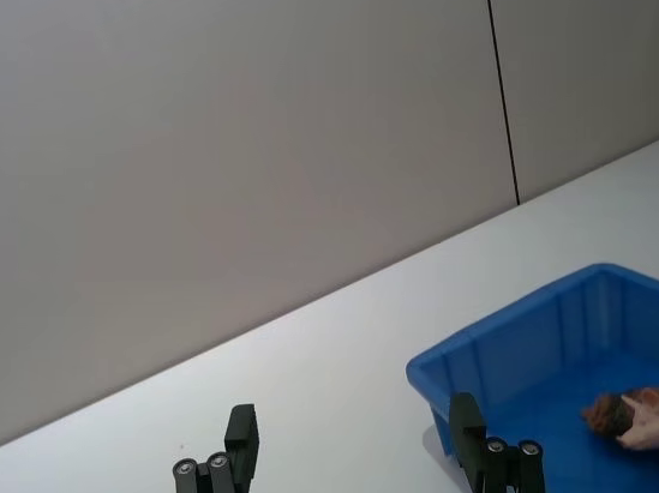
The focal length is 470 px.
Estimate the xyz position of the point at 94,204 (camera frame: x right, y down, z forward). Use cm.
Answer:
(-23.1, -4.1, 46.1)

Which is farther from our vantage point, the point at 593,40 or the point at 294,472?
the point at 593,40

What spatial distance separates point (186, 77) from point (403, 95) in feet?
0.802

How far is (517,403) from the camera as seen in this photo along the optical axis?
0.340m

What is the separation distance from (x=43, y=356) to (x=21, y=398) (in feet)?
0.171

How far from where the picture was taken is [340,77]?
522 millimetres

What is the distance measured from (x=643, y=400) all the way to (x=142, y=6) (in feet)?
1.618

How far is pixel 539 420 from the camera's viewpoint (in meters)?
0.322

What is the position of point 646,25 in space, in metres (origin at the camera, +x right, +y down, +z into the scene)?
(0.435, -0.303, 0.651)

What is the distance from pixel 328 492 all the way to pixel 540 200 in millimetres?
493

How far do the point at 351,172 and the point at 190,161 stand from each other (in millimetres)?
182

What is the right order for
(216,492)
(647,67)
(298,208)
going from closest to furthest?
(216,492) → (298,208) → (647,67)

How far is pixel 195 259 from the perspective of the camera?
51.2 centimetres

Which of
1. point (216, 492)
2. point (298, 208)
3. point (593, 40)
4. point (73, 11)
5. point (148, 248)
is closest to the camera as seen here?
point (216, 492)

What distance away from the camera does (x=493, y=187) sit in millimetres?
640

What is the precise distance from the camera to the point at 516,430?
320mm

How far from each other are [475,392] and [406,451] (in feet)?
0.215

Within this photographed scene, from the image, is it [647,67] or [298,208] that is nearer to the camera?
[298,208]

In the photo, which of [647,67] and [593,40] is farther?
[647,67]

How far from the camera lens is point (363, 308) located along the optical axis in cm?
52.4

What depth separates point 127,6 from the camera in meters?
0.434

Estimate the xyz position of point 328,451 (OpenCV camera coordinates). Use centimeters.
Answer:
(-0.1, 15.6, 35.5)

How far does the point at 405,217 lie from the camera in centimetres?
60.0
